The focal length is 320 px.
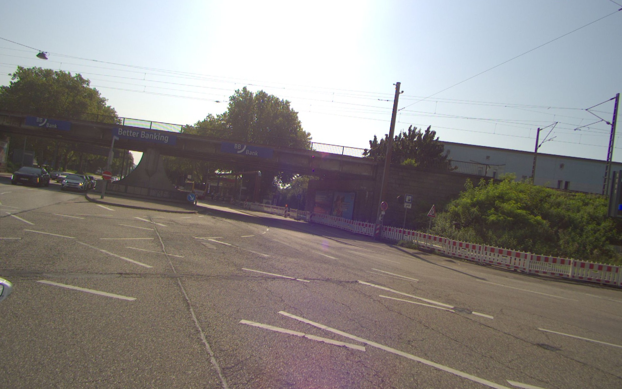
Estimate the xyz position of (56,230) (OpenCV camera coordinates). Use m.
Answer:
(-7.07, 0.72, 8.83)

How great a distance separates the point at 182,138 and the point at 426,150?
31.3m

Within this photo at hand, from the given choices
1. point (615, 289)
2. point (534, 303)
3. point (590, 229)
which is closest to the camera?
point (534, 303)

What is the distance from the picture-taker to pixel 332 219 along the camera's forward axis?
30.5 metres

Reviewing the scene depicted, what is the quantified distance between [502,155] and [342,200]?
118ft

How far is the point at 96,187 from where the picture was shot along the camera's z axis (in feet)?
91.0

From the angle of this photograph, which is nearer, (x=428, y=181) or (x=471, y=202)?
(x=471, y=202)

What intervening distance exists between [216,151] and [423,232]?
806 inches

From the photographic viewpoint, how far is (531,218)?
21178 mm

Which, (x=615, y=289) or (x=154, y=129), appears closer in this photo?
(x=615, y=289)

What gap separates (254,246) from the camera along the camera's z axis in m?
11.1

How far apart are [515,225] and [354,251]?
1248cm

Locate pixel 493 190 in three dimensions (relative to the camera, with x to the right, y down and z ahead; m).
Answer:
(13.65, -0.94, 24.05)

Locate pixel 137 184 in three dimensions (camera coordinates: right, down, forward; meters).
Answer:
(-17.13, -1.79, 31.36)

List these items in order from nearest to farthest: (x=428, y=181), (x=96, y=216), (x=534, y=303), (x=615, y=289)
(x=534, y=303)
(x=96, y=216)
(x=615, y=289)
(x=428, y=181)

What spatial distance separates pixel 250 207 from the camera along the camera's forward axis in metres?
47.0

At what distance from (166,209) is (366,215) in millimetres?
16568

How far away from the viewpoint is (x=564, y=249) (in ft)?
62.5

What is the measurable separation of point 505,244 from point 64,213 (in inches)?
892

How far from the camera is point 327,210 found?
3376 centimetres

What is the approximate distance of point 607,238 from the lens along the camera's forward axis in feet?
66.9

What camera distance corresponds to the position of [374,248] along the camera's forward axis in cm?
1962
